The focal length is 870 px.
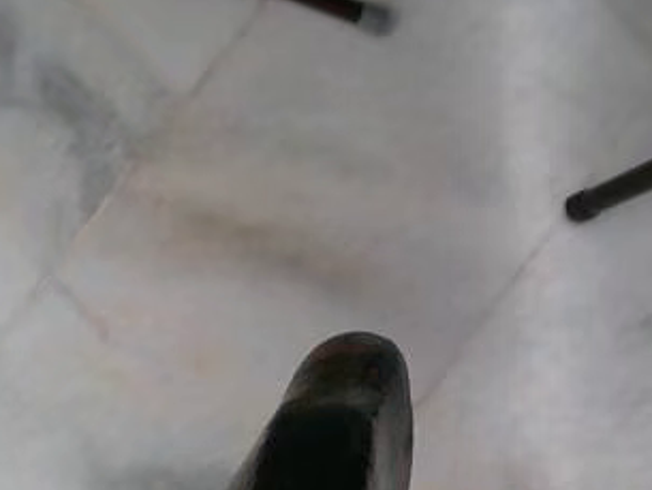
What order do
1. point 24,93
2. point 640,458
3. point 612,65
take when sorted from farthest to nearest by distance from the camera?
point 24,93 → point 612,65 → point 640,458

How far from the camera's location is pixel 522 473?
0.635 metres

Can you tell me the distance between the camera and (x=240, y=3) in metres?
0.783

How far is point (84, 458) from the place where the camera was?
2.328ft

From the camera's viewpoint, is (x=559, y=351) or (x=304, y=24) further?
(x=304, y=24)

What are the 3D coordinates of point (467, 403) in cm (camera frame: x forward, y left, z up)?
(65.6, -11.0, -12.3)

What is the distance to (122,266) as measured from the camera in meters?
0.743

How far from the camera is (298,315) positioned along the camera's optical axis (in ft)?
2.298

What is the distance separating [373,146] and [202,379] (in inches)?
9.23

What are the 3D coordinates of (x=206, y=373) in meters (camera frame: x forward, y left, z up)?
(0.705, 0.094, -0.104)

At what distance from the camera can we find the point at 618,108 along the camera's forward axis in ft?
2.254

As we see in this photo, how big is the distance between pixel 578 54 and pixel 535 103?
56 millimetres

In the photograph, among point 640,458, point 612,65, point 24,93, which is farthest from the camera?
point 24,93

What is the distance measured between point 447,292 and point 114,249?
0.280 m

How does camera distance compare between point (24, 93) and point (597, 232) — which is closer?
point (597, 232)

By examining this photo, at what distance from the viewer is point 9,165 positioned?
31.09 inches

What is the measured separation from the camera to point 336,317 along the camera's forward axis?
69.3 cm

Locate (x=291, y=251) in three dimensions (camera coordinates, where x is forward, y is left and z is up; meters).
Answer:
(0.714, 0.026, -0.006)

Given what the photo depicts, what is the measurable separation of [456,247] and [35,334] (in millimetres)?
353

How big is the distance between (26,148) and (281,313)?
0.892 ft

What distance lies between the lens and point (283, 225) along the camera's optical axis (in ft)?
2.367

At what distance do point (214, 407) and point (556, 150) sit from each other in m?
0.343
